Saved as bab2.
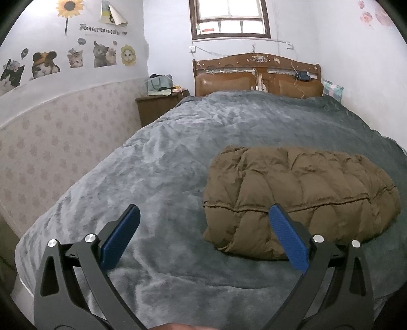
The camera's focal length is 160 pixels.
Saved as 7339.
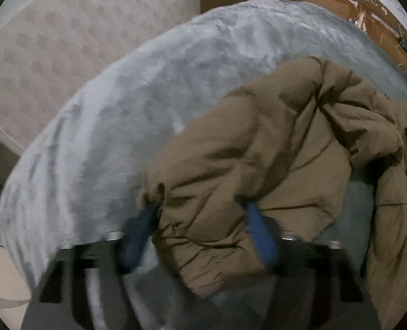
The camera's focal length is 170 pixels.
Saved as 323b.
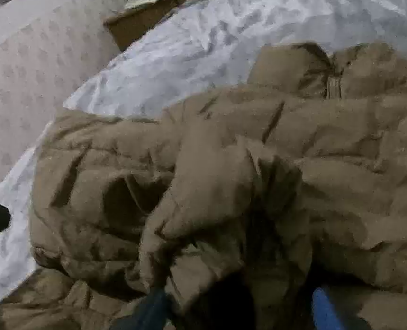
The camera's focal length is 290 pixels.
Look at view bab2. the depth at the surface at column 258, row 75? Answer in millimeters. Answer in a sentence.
The camera sees the surface at column 258, row 75 at a depth of 1708 millimeters.

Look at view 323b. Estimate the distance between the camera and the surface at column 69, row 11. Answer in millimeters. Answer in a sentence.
The surface at column 69, row 11 has a depth from the camera of 1720 millimeters.

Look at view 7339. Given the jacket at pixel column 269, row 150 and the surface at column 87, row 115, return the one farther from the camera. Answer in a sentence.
Comparing the jacket at pixel column 269, row 150 with the surface at column 87, row 115, the object at greater depth is the surface at column 87, row 115.

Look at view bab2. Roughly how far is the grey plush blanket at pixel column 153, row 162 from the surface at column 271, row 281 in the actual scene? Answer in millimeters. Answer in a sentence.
distance from the grey plush blanket at pixel column 153, row 162 to the surface at column 271, row 281 is roughly 446 millimeters

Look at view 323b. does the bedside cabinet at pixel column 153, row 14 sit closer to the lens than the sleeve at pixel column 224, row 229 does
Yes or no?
No.

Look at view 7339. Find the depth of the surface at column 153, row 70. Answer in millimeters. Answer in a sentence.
Seen from the camera, the surface at column 153, row 70 lies at a depth of 232 millimeters.

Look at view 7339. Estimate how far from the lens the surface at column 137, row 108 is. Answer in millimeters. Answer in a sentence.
The picture puts the surface at column 137, row 108 at a depth of 193 millimeters.

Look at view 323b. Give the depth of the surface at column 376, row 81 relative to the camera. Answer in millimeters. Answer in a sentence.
As far as I can tell, the surface at column 376, row 81 is 261 millimeters from the camera.

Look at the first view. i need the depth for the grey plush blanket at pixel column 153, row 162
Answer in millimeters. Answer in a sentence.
Seen from the camera, the grey plush blanket at pixel column 153, row 162 lies at a depth of 484 millimeters.

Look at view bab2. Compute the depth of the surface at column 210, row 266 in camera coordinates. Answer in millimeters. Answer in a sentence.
From where the picture was taken, the surface at column 210, row 266 is about 198 millimeters away.

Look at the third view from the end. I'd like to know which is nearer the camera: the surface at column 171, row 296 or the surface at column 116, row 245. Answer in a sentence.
Of the surface at column 171, row 296 and the surface at column 116, row 245, the one in front from the camera's view is the surface at column 116, row 245.

